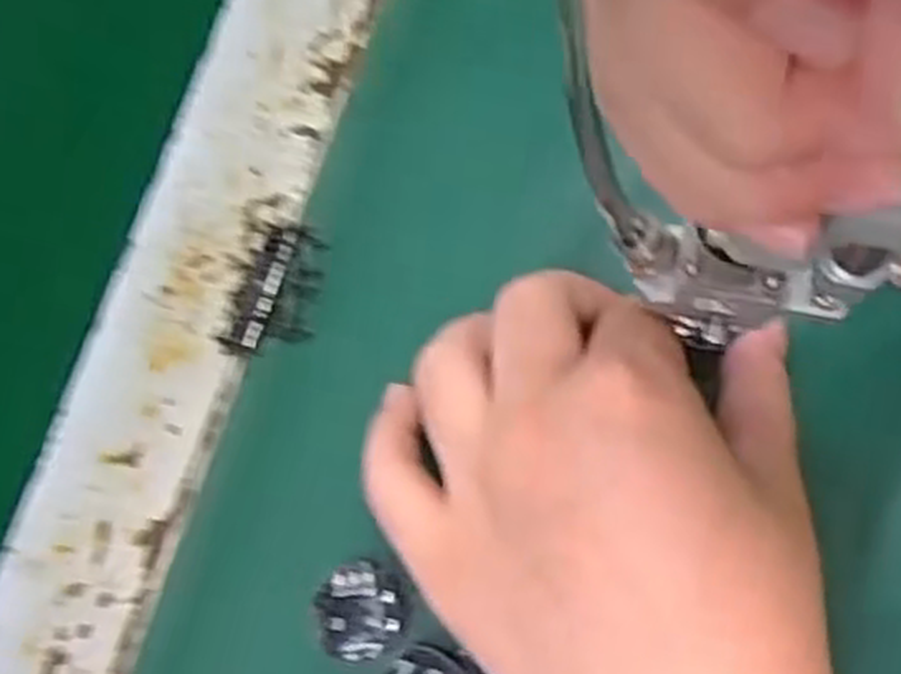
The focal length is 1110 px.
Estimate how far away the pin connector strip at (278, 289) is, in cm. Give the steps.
Edge pixels: (302, 223), (252, 355)
True span ≈ 4.4 cm
Span in pixels = sqrt((302 - 252)^2 + (355 - 223)^2) = 141 px
Distance from the camera = focal length * true span / span in pixels = 1110 * 4.4 / 141 = 34.6 cm
